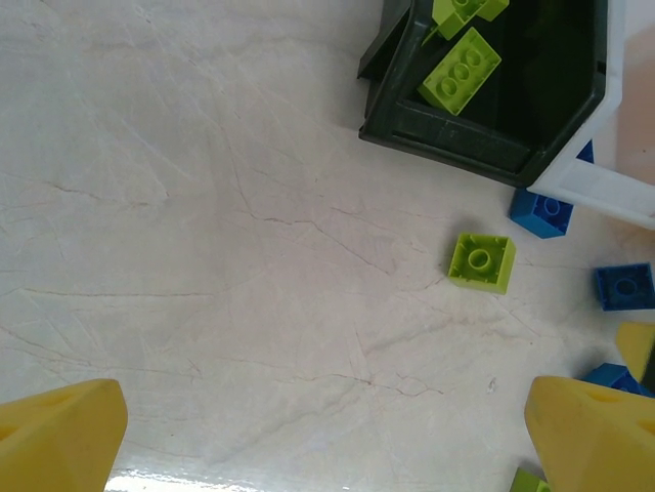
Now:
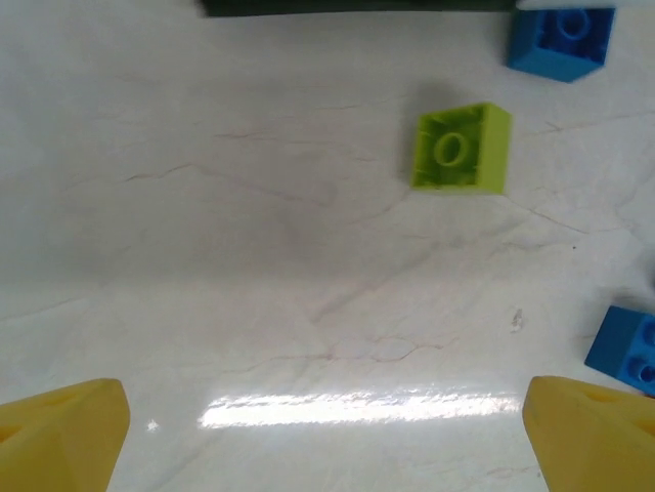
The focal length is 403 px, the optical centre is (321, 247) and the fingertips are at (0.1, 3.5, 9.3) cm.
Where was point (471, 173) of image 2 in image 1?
[493, 276]
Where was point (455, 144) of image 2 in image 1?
[483, 256]
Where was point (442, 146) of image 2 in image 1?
[474, 255]
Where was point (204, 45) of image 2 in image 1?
[340, 151]
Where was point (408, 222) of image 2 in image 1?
[437, 300]
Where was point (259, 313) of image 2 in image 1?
[330, 338]
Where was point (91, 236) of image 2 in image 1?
[229, 251]
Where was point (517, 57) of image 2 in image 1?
[518, 215]
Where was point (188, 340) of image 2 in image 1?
[276, 346]
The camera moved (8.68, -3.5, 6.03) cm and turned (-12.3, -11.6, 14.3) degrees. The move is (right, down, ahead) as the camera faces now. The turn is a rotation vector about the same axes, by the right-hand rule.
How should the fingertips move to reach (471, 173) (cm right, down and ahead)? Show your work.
Same point in image 1: (493, 276)
Lens distortion: small
Corrected for the turn = (493, 276) rotated by (12.3, 11.6, -14.3) degrees = (595, 127)
Parallax in x = 595 - 471 = 124 px
Pixels from centre = 595 - 321 = 274 px
Depth = (focal length × move right - pixels from centre × move ahead) / parallax = (403 × 8.68 - 274 × 6.03) / 124 = (3498.04 - 1652.22) / 124 = 1845.82 / 124 = 14.9 cm
Right of the camera = (x - centre x) × depth / focal length = (471 - 321) × 14.9 / 403 = 5.5 cm
Down from the camera = (y - centre y) × depth / focal length = (173 - 247) × 14.9 / 403 = -2.7 cm
Offset = (right, down, depth) - fingertips = (5.5, -2.7, 14.9) - (0.1, 3.5, 9.3) = (5.4, -6.2, 5.6) cm
Between the fingers? no
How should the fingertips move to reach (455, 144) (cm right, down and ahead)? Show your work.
Same point in image 1: (483, 256)
Lens distortion: small
Corrected for the turn = (483, 256) rotated by (12.3, 11.6, -14.3) degrees = (579, 107)
Parallax in x = 579 - 455 = 124 px
Pixels from centre = 579 - 321 = 258 px
Depth = (focal length × move right - pixels from centre × move ahead) / parallax = (403 × 8.68 - 258 × 6.03) / 124 = (3498.04 - 1555.74) / 124 = 1942.3 / 124 = 15.7 cm
Right of the camera = (x - centre x) × depth / focal length = (455 - 321) × 15.7 / 403 = 5.2 cm
Down from the camera = (y - centre y) × depth / focal length = (144 - 247) × 15.7 / 403 = -4.0 cm
Offset = (right, down, depth) - fingertips = (5.2, -4.0, 15.7) - (0.1, 3.5, 9.3) = (5.1, -7.5, 6.4) cm
Between the fingers? no
